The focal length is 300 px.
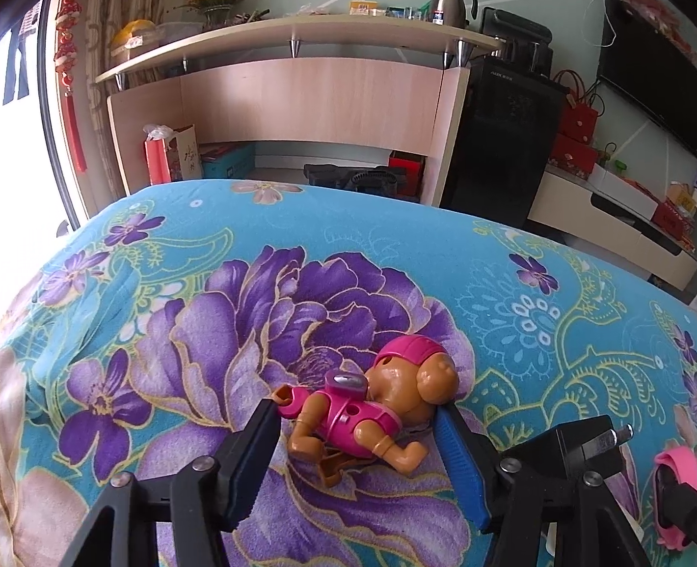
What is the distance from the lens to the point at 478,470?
0.215ft

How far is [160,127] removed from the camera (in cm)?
92.1

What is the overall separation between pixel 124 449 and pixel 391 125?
4.283 ft

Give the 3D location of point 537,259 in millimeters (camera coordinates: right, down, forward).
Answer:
(168, -27, 232)

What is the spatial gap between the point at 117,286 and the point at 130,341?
66 millimetres

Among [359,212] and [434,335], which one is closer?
[434,335]

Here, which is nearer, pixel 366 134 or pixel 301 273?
pixel 301 273

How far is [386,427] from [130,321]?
165mm

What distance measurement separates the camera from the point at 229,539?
3.10 inches

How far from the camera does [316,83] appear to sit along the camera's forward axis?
1.057 meters

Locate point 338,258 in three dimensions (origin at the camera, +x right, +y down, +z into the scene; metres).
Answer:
(-0.007, -0.018, 0.214)

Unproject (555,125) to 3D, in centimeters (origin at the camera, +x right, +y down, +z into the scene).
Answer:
(73.2, -60.7, 79.4)

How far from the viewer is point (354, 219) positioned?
0.836ft

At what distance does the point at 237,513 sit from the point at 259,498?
46mm

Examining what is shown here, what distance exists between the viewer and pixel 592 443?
0.237ft

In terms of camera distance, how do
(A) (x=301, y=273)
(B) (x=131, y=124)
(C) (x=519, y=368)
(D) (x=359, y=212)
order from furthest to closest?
(B) (x=131, y=124), (D) (x=359, y=212), (A) (x=301, y=273), (C) (x=519, y=368)

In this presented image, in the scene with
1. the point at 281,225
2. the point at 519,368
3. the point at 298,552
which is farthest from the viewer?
the point at 281,225

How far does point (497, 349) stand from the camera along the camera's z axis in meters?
0.161

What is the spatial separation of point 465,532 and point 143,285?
24.2 centimetres

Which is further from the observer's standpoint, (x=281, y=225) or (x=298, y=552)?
(x=281, y=225)

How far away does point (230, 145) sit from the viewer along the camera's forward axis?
52.00 inches

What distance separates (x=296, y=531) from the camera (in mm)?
86

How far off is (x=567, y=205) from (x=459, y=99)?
2.344 feet
